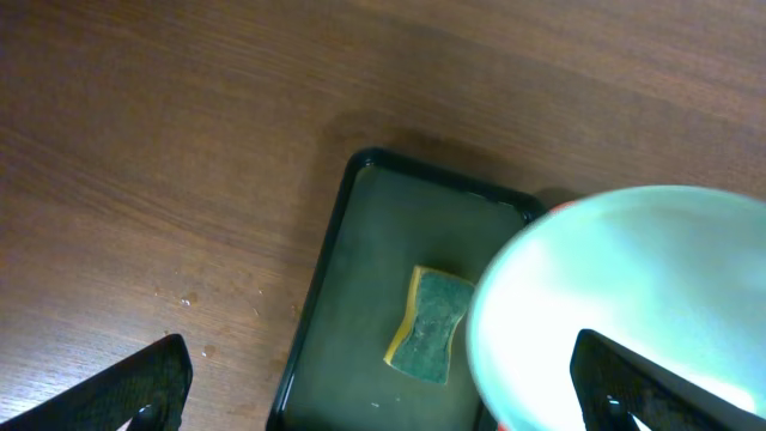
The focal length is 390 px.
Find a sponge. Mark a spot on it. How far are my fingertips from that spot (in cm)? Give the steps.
Where the fingertips would meet: pixel (379, 353), depth: about 9.5 cm
Sponge: pixel (439, 293), depth: about 34.4 cm
Forward = object depth - fingertip depth = 34.4 - 9.5 = 24.9 cm
Right of the fingertips: about 5.1 cm
Down from the fingertips: about 3.5 cm
Total distance = sqrt(forward^2 + right^2 + down^2) = sqrt(24.9^2 + 5.1^2 + 3.5^2) = 25.7 cm
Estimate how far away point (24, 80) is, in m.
0.364
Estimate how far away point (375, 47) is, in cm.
39.0
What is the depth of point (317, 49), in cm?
38.6
